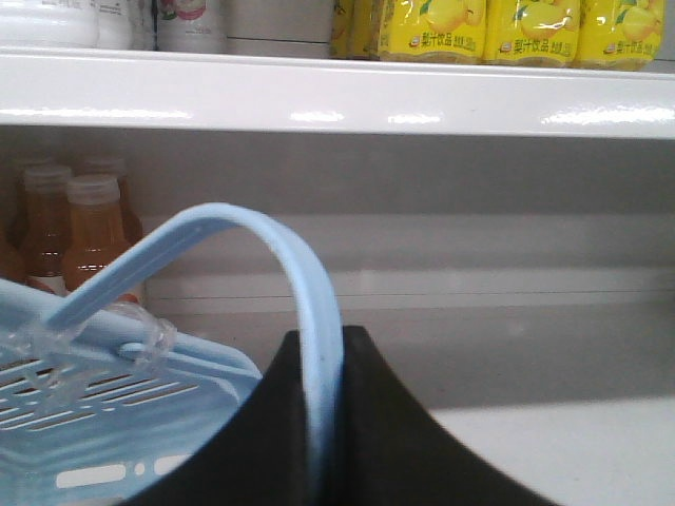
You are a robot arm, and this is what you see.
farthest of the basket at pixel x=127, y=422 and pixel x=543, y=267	pixel x=543, y=267
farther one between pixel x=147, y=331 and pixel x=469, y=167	pixel x=469, y=167
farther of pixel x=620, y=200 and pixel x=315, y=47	pixel x=620, y=200
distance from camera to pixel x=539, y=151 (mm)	604
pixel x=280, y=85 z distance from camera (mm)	232
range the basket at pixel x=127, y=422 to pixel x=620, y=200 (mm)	624
